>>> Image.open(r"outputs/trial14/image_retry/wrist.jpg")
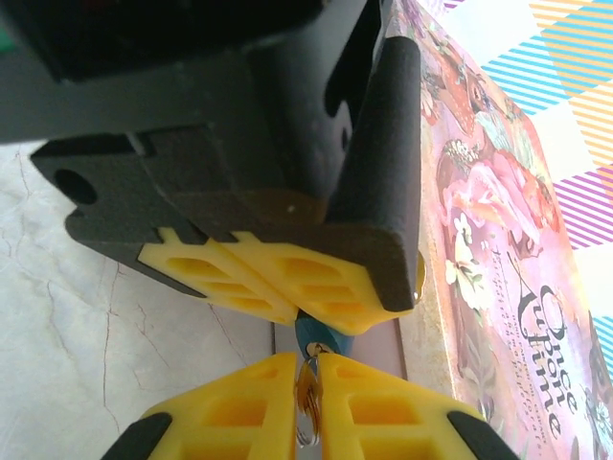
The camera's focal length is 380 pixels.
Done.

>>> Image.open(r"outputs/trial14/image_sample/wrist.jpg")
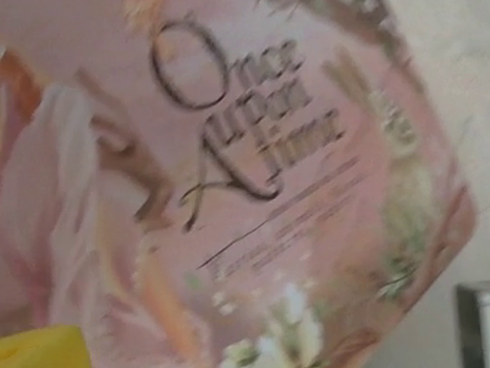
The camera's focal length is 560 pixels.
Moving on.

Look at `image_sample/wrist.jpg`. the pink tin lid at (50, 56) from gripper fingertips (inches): 4
